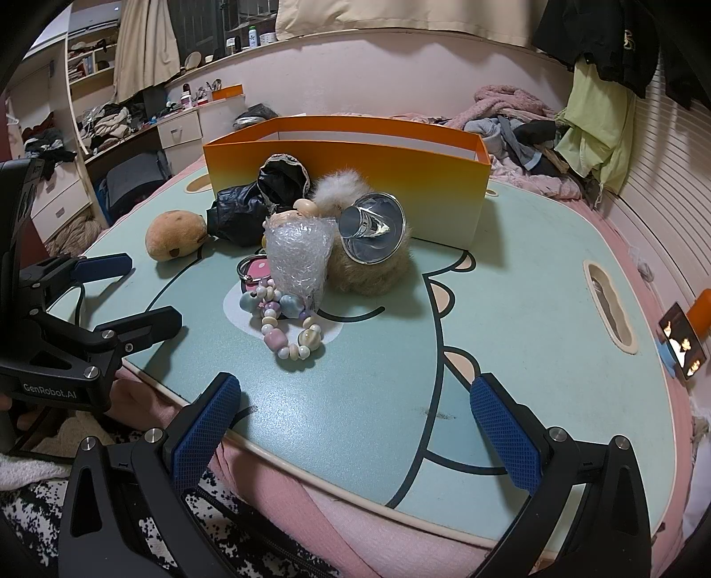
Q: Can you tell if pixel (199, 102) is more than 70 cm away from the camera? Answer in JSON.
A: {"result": true}
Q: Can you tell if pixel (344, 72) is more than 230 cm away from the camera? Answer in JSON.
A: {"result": false}
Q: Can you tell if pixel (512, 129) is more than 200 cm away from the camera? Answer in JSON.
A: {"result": false}
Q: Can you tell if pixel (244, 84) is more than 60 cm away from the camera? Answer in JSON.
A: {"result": true}
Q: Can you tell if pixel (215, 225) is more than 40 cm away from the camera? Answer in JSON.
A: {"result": false}
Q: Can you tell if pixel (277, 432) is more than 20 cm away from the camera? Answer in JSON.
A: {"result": false}
